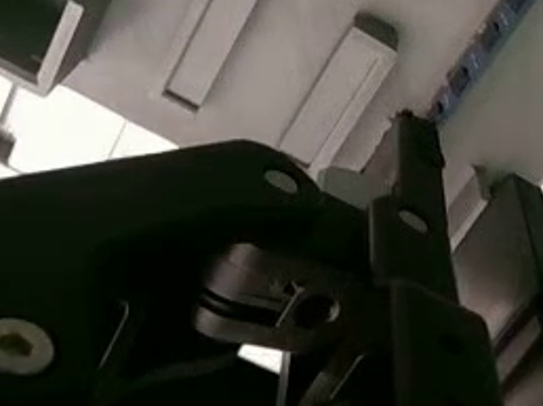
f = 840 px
What's the range from the camera to the point at (184, 362)? [metres]
Approximately 0.104 meters

Checking: how far is the point at (207, 219) from my camera right now? [metres]
Approximately 0.104 meters

Out of the point at (81, 194) and the point at (87, 91), which one is the farther away?
The point at (87, 91)

